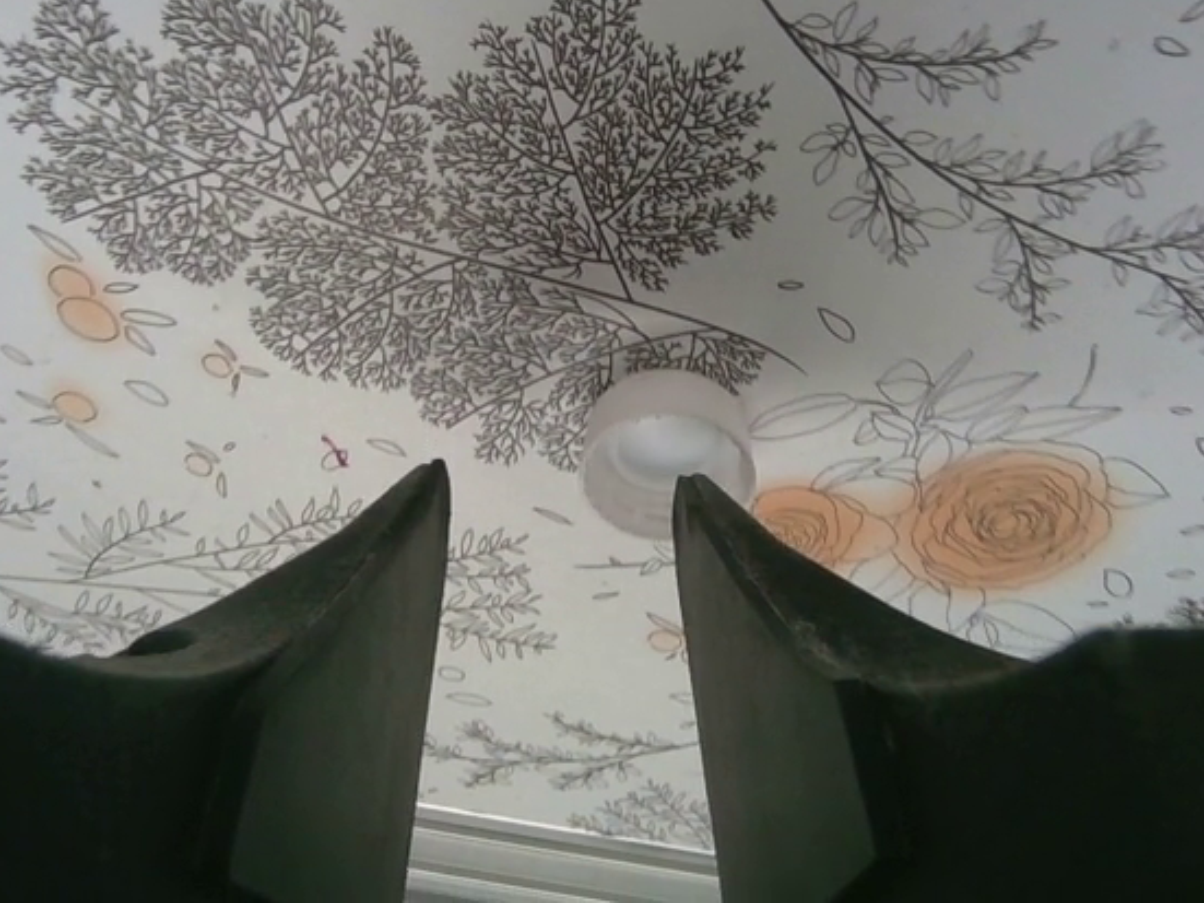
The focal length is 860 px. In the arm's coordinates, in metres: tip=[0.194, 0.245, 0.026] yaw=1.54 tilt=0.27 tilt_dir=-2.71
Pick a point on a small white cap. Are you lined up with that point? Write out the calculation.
Small white cap: at (660, 427)
Going straight down, the gripper lands at: (572, 424)
Gap right in the picture ≈ 0.017 m
Gap up in the picture ≈ 0.004 m
Picture right, in the arm's axes = (cos(yaw), sin(yaw)) = (cos(1.54), sin(1.54)) = (0.031, 1.000)
Picture up, in the arm's axes = (-sin(yaw), cos(yaw)) = (-1.000, 0.031)
Move = gap right * picture right + gap up * picture up = 0.017 * (0.031, 1.000) + 0.004 * (-1.000, 0.031) = (-0.003, 0.017) m
Target = tip + move = (0.194, 0.245) + (-0.003, 0.017) = (0.191, 0.262) m
Length of the move = sqrt((-0.003)^2 + 0.017^2) = 0.017 m
Lined up (within 0.02 m)? 0.017 < 0.02, so yes
